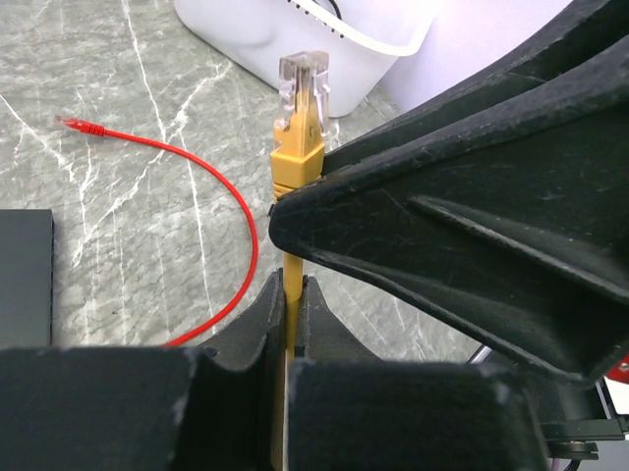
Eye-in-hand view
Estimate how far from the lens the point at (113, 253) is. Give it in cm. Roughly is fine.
35
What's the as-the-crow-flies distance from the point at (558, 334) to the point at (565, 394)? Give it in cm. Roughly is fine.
30
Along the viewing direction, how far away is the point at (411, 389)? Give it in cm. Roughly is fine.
3
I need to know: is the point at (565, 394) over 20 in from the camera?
no
